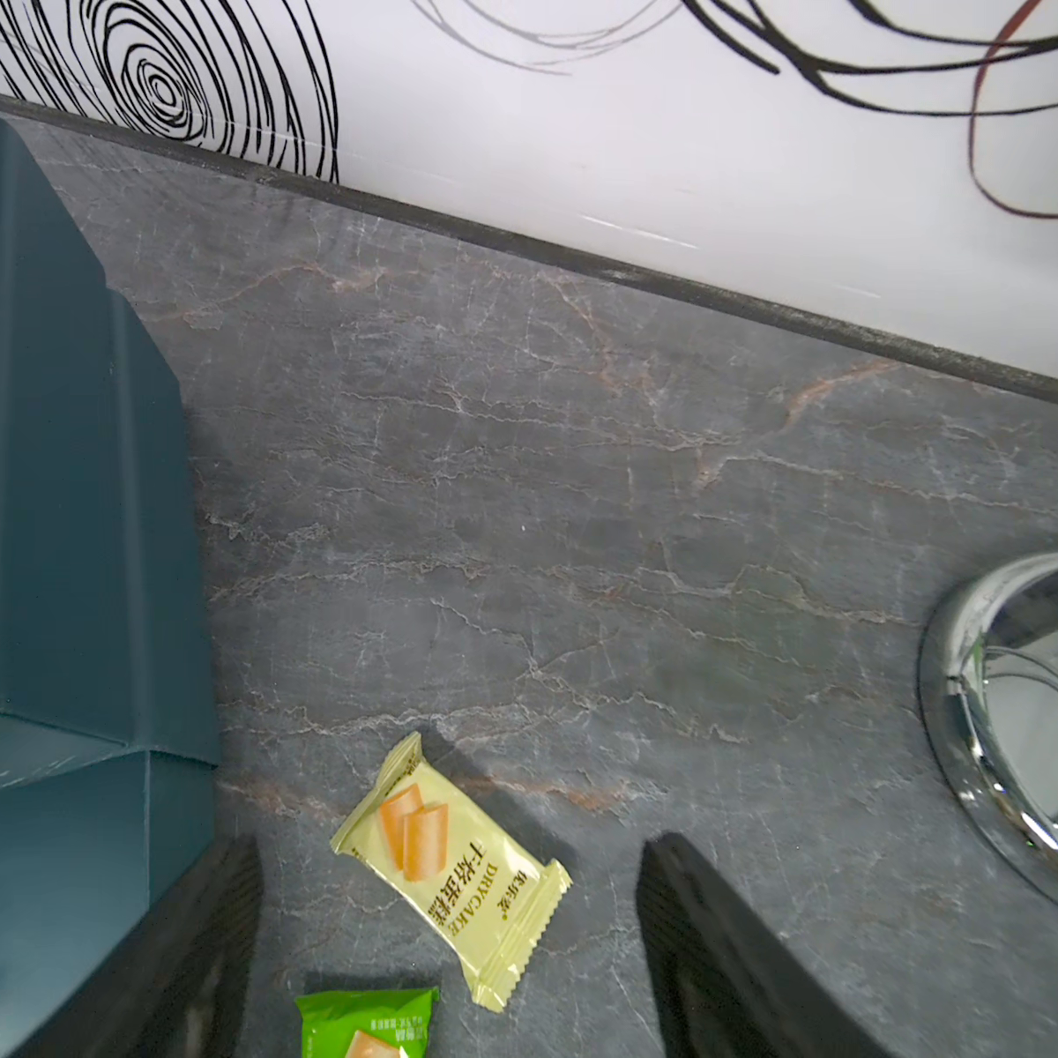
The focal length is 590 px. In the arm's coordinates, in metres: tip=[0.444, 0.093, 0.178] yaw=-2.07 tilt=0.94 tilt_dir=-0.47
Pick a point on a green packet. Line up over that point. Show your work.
Green packet: at (350, 1023)
Going straight down, the gripper lands at: (470, 859)
Error right in the picture: about -0.044 m
Error up in the picture: about -0.049 m
Picture right, in the arm's axes = (cos(yaw), sin(yaw)) = (cos(-2.07), sin(-2.07)) = (-0.479, -0.878)
Picture up, in the arm's axes = (-sin(yaw), cos(yaw)) = (0.878, -0.479)
Move = error right * picture right + error up * picture up = -0.044 * (-0.479, -0.878) + (-0.049) * (0.878, -0.479) = (-0.022, 0.062) m
New position = tip + move = (0.444, 0.093) + (-0.022, 0.062) = (0.422, 0.155) m
Distance to move = sqrt((-0.022)^2 + 0.062^2) = 0.066 m
Lined up to begin with (within 0.02 m)? 0.066 >= 0.02, so no
